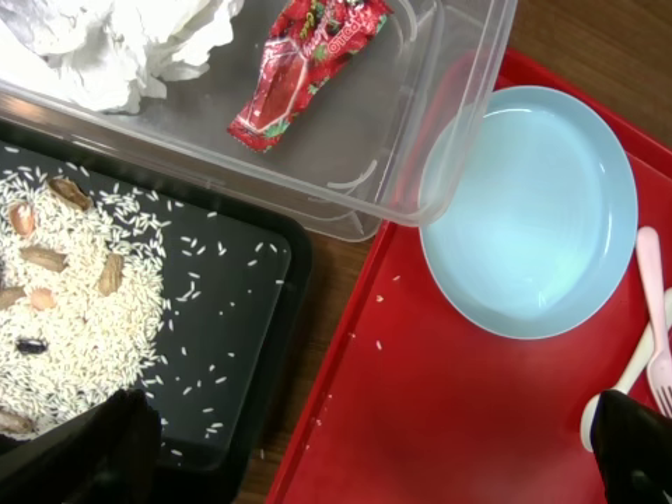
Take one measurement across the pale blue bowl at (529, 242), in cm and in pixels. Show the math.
Real span ≈ 18.3 cm
Edge pixels: (483, 326), (595, 113)
Span in the image = √((595 − 483)² + (326 − 113)²) = 241 px
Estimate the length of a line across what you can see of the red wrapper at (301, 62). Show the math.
Real span ≈ 4.3 cm
Edge pixels: (270, 34), (324, 83)
Span in the image = √((324 − 270)² + (83 − 34)²) = 73 px
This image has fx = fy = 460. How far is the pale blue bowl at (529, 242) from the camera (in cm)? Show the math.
Distance = focal length × real span ÷ span in the image = 460 × 18.3 ÷ 241 = 34.9 cm
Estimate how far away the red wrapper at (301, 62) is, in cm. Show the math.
Distance = focal length × real span ÷ span in the image = 460 × 4.3 ÷ 73 = 27.1 cm
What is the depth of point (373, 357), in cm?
32.2
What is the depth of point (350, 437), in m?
0.320
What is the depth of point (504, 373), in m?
0.352
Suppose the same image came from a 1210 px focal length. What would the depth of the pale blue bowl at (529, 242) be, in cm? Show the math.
Distance = focal length × real span ÷ span in the image = 1210 × 18.3 ÷ 241 = 91.9 cm
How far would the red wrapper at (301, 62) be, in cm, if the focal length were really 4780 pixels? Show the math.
Distance = focal length × real span ÷ span in the image = 4780 × 4.3 ÷ 73 = 281.6 cm
